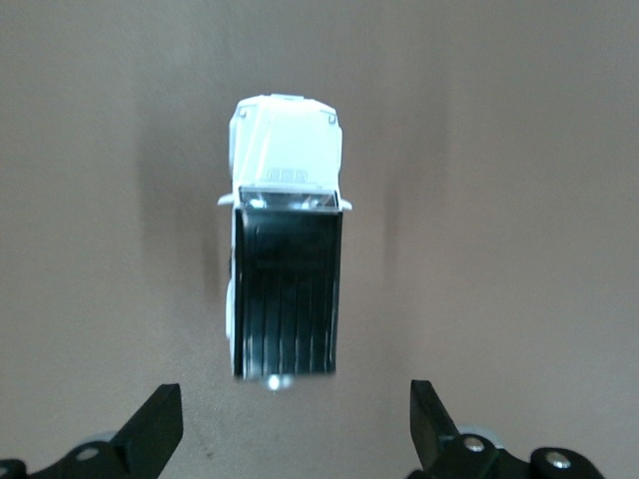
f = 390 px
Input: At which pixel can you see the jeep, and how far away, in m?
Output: [288, 259], 0.141 m
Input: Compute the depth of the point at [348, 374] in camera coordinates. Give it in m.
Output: 0.221
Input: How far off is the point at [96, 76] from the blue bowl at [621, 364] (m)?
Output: Not in frame
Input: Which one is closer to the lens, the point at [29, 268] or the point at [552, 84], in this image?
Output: point at [29, 268]
